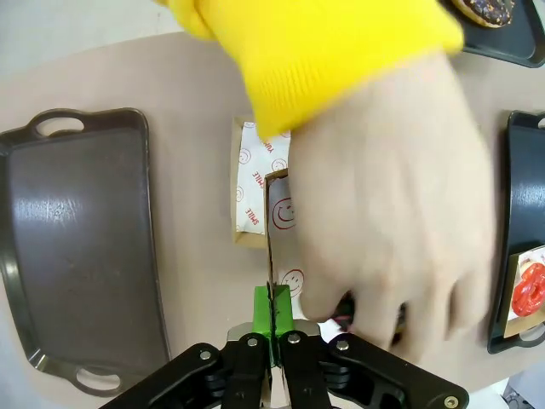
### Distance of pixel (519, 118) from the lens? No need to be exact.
34 centimetres.

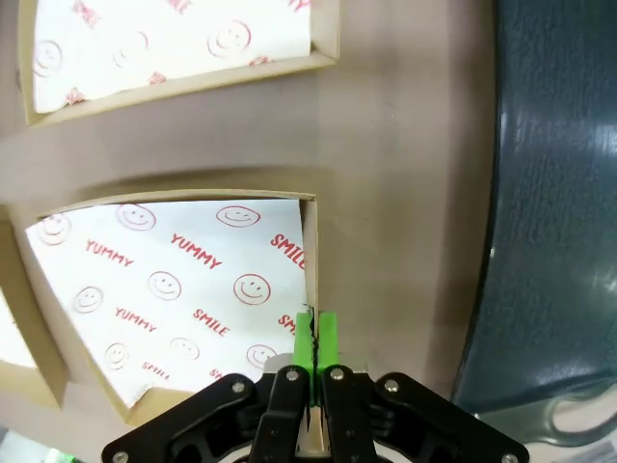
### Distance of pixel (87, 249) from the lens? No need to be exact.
13 centimetres.

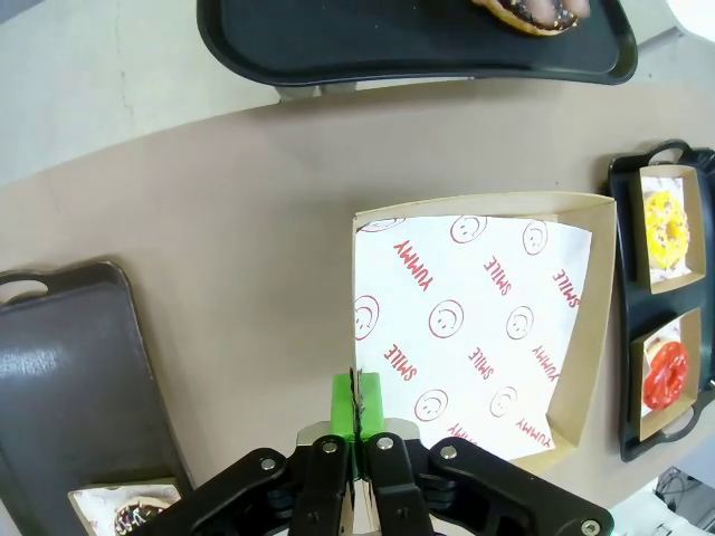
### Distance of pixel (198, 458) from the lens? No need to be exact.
34 centimetres.

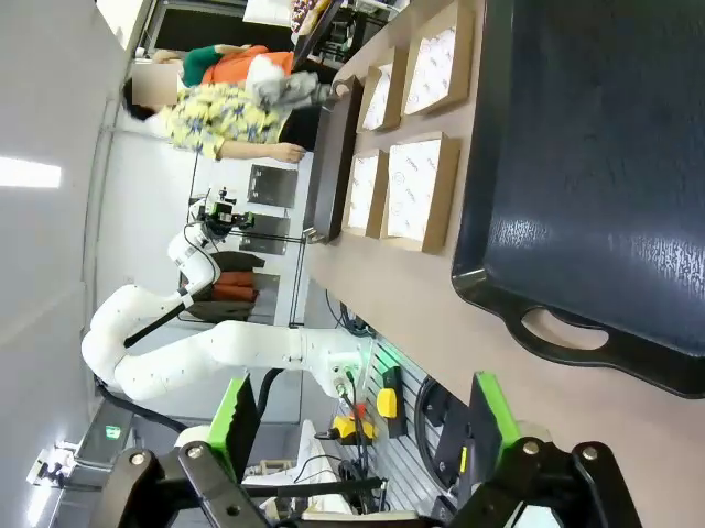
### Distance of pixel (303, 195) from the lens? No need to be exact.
434 centimetres.

